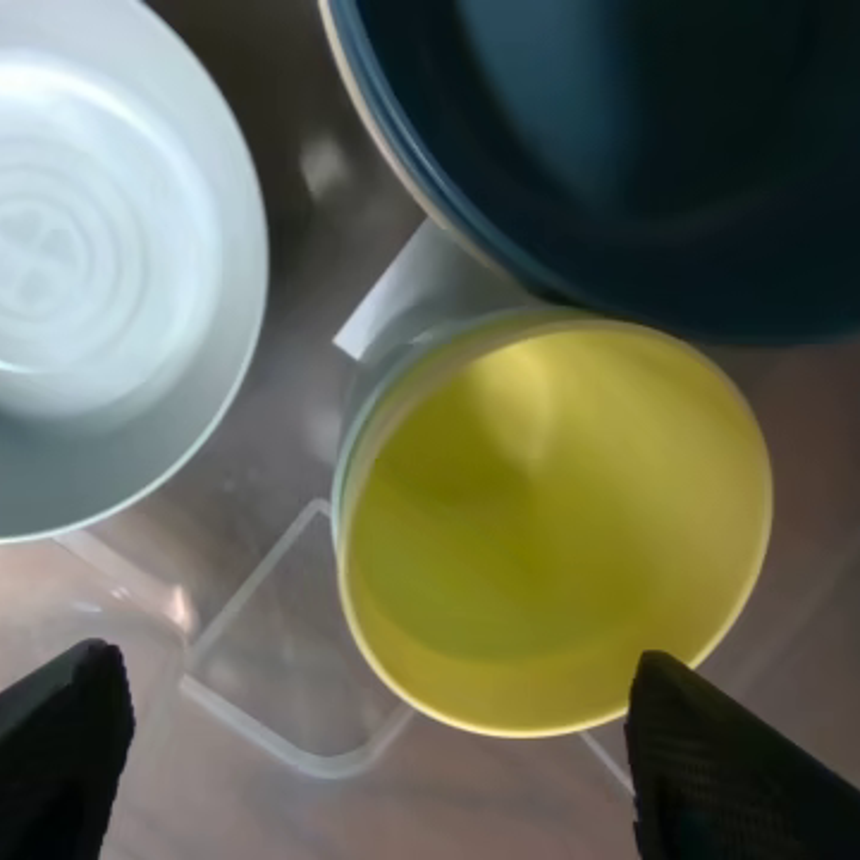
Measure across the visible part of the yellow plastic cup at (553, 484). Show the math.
Real span ≈ 8.2 cm
Edge pixels: (553, 311), (553, 734)
Apparent span = 734 - 311 = 423 px
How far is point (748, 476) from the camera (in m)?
0.150
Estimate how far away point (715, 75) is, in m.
0.213
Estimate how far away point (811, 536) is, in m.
0.269
